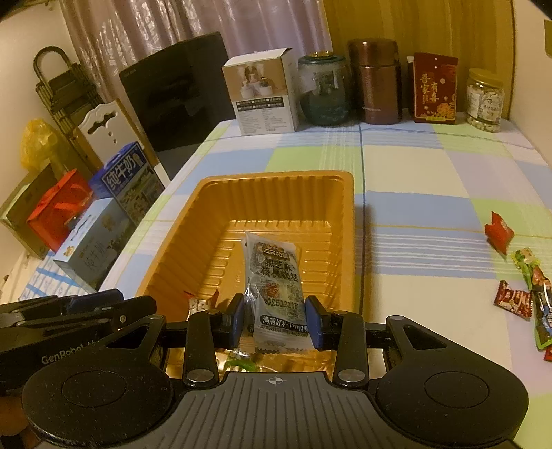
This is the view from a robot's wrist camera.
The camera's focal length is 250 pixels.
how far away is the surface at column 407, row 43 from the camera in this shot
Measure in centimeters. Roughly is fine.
about 41 centimeters
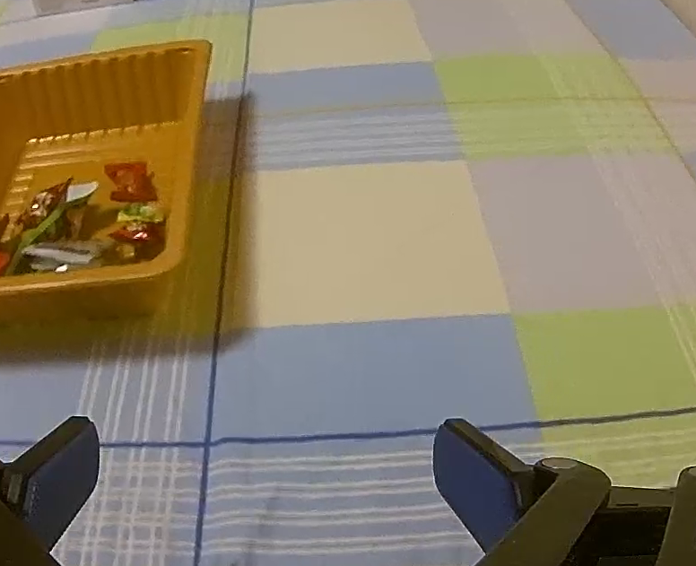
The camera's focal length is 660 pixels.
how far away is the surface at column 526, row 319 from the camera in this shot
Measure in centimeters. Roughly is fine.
about 38 centimeters
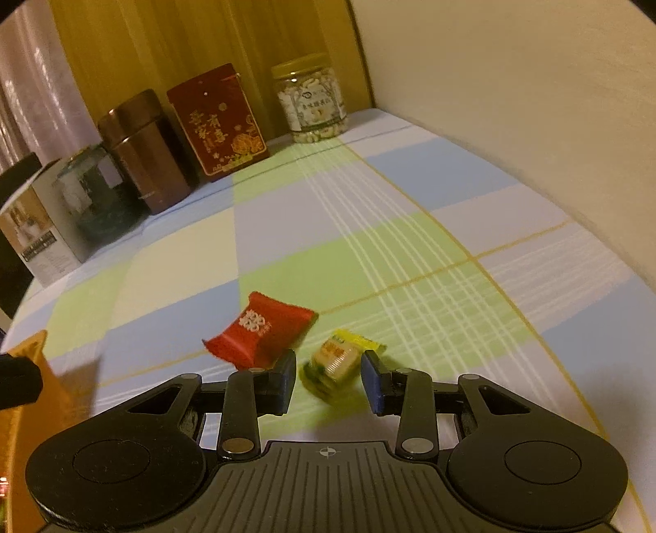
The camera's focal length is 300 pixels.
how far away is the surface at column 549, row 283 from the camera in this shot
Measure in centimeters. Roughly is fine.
about 17 centimeters
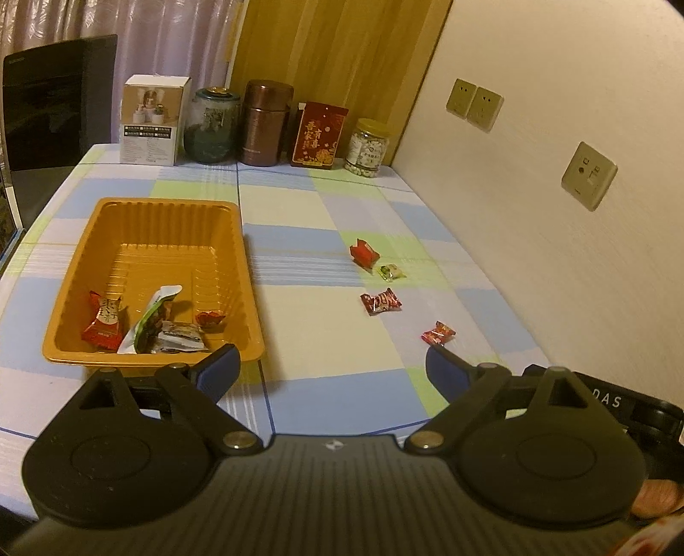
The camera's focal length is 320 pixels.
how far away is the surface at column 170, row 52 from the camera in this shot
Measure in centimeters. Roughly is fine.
about 111 centimeters
